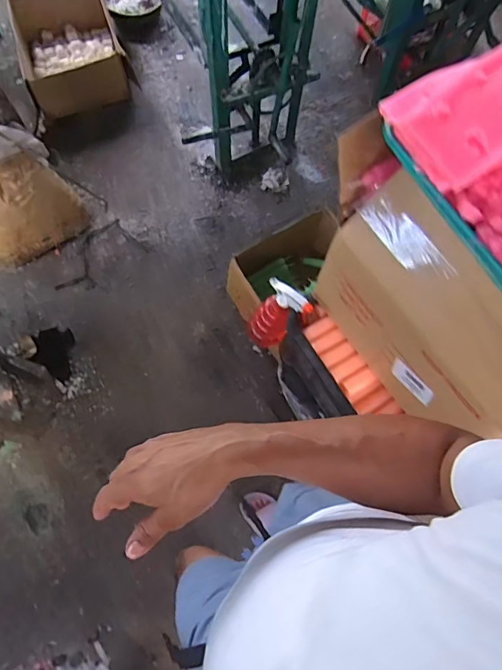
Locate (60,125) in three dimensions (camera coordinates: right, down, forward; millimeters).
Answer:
(-864, -947, 1987)

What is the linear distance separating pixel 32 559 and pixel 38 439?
0.380 meters

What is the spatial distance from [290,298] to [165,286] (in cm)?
100.5

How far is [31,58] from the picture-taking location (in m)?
2.118

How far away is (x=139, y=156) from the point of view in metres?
1.967

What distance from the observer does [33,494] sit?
1450mm

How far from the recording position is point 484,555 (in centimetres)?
21.2

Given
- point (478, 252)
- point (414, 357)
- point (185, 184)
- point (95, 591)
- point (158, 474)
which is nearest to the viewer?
point (158, 474)

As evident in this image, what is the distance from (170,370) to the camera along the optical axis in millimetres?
1589

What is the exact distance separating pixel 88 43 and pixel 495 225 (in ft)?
7.831

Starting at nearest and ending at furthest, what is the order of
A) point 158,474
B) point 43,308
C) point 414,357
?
1. point 158,474
2. point 414,357
3. point 43,308

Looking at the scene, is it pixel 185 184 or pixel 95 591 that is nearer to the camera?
pixel 95 591

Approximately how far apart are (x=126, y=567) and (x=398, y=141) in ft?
4.702

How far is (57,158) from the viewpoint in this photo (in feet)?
6.477

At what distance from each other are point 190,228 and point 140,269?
268 mm

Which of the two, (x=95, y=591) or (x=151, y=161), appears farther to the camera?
(x=151, y=161)

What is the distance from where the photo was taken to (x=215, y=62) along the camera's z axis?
4.675 feet

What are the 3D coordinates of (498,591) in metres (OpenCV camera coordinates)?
(0.111, 0.116, 0.194)

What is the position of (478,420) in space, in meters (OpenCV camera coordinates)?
(0.300, 0.114, 0.575)

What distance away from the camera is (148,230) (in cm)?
180.2

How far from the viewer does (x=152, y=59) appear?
220.2cm

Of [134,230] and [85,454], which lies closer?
[85,454]

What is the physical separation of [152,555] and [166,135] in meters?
1.751
